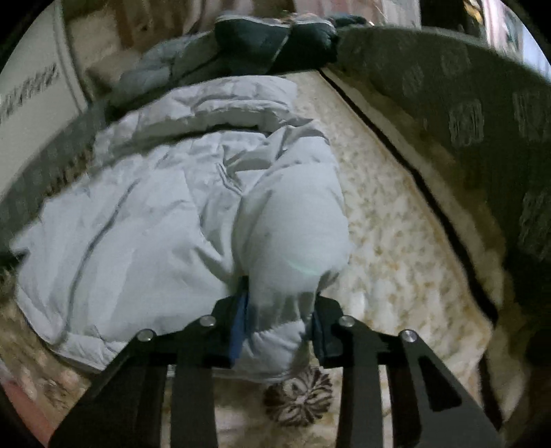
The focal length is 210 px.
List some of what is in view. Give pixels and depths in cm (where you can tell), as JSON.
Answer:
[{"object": "grey patterned backrest", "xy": [482, 114]}, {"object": "jacket", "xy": [138, 221], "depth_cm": 17.4}]

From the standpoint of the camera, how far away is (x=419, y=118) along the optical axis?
0.282m

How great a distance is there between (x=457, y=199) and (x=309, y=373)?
0.784 ft

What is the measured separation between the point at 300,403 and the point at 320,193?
142mm

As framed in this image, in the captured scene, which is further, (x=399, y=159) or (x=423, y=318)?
(x=399, y=159)

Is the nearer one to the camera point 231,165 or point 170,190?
point 170,190

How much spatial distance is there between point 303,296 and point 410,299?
114mm

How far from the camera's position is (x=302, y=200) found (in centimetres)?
12.3

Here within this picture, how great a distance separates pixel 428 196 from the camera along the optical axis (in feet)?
0.647

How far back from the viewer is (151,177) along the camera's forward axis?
8.96 inches

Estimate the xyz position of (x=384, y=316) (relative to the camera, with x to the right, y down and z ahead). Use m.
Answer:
(0.084, 0.070, 0.139)

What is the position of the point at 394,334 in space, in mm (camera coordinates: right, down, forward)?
(90, 81, 127)

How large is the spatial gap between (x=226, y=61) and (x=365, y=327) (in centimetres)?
118.2

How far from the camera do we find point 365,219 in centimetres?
20.2

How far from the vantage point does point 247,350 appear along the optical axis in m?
0.091

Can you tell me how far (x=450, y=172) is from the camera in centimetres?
20.3

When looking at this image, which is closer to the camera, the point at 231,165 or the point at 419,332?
the point at 419,332

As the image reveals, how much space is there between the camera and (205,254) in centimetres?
14.2
